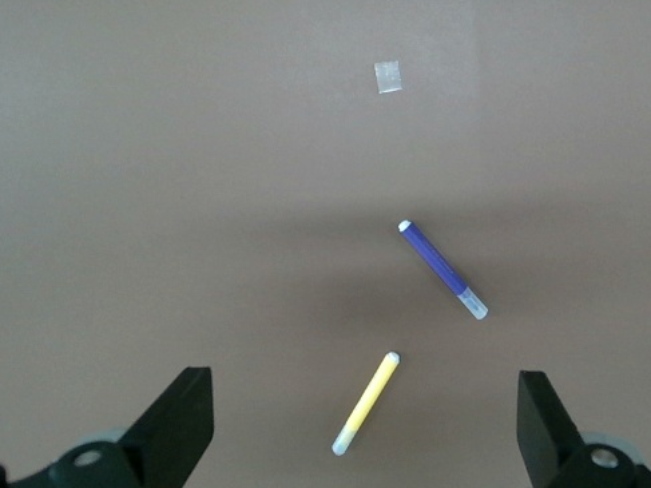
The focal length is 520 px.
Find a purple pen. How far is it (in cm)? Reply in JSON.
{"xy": [412, 233], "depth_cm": 54.0}
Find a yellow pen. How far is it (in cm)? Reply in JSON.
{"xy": [388, 367], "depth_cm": 55.6}
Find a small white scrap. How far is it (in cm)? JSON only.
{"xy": [388, 74], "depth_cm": 52.4}
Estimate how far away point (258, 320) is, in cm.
56.1
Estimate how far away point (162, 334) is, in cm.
56.5
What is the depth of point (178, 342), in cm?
56.6
